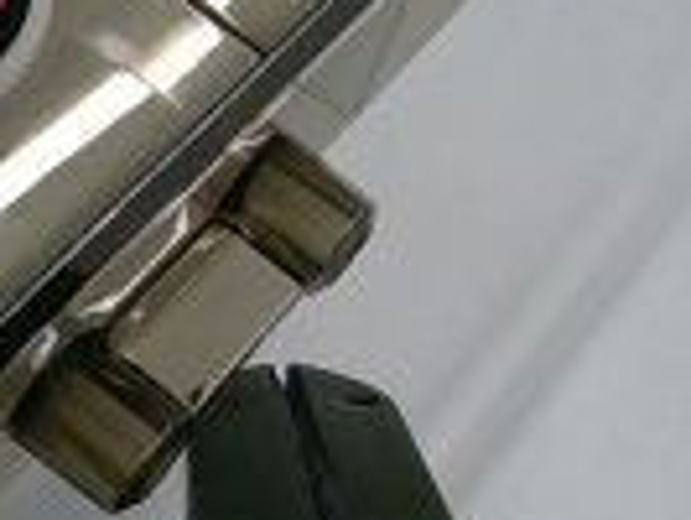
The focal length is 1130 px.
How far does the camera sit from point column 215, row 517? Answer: about 8.3 centimetres
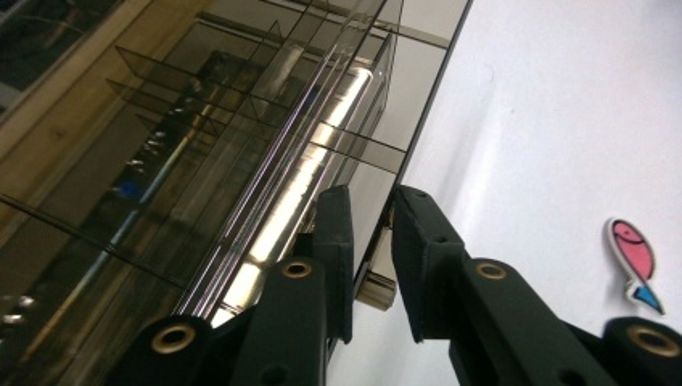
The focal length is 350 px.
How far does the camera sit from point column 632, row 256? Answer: about 19.5 centimetres
